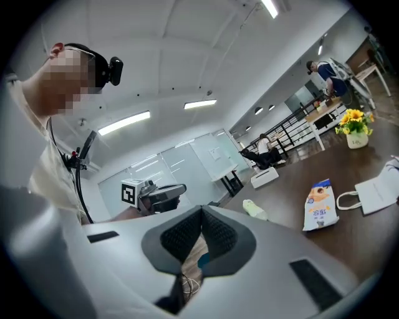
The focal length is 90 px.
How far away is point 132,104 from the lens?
2151mm

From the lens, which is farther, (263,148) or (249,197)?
(263,148)

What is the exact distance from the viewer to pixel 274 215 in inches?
13.32

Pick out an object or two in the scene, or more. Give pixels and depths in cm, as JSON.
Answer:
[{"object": "bottle", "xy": [254, 209], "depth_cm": 38.9}]

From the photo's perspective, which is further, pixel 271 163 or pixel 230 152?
pixel 230 152

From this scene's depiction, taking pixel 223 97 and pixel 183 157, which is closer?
pixel 183 157

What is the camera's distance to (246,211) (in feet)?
1.537

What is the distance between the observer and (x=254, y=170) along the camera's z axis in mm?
3769

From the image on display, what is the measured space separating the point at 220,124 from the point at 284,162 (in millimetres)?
3374

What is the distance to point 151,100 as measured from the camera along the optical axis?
2.441 metres

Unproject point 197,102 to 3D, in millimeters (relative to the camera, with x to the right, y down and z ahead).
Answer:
(-140, -1713, 2541)

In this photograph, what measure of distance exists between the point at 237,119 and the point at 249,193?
13.139ft

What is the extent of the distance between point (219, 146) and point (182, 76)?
2.975 m

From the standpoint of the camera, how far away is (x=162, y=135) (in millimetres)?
3257

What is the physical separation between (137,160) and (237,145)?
13.940 ft

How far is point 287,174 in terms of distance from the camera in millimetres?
550

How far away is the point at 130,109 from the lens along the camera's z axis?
7.279 ft

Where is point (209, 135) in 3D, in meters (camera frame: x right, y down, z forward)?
(0.313, -1.115, 4.059)
